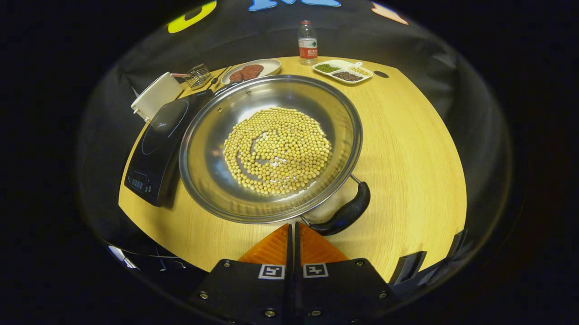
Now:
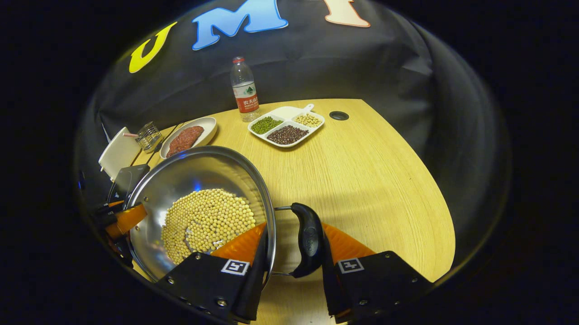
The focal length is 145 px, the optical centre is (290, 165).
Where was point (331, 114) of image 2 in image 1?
[375, 72]
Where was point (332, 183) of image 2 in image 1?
[383, 109]
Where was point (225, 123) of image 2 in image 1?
[284, 64]
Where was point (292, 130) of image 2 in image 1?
[349, 74]
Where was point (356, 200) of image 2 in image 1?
[398, 121]
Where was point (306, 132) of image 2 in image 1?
[361, 77]
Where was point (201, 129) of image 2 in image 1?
[262, 67]
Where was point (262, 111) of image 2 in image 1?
[318, 60]
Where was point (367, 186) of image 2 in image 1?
[404, 116]
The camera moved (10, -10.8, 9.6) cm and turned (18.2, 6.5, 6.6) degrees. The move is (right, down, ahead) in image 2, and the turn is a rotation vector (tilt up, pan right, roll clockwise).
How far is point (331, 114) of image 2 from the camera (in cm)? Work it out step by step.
In image 1: (375, 72)
Lens distortion: too large to triangulate
Depth by eye ≈ 36.9 cm
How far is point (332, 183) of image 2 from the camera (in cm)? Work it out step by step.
In image 1: (383, 109)
Lens distortion: too large to triangulate
Depth by eye ≈ 21.8 cm
